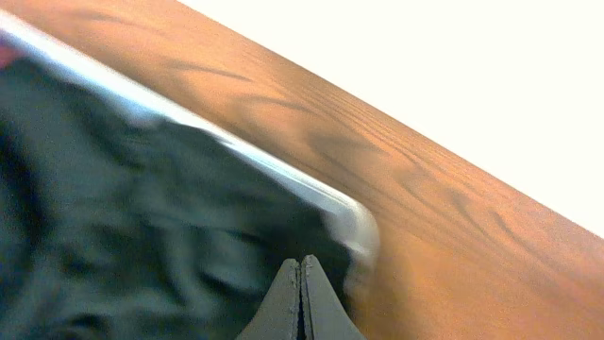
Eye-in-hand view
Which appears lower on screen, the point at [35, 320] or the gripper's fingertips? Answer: the point at [35, 320]
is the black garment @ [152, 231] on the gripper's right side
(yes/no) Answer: no
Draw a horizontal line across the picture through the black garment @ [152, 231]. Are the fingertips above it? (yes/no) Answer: no
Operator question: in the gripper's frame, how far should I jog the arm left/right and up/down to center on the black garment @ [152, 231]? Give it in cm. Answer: left by 10.1 cm, down by 5.5 cm
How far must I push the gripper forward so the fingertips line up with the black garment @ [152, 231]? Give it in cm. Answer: approx. 9.9 cm
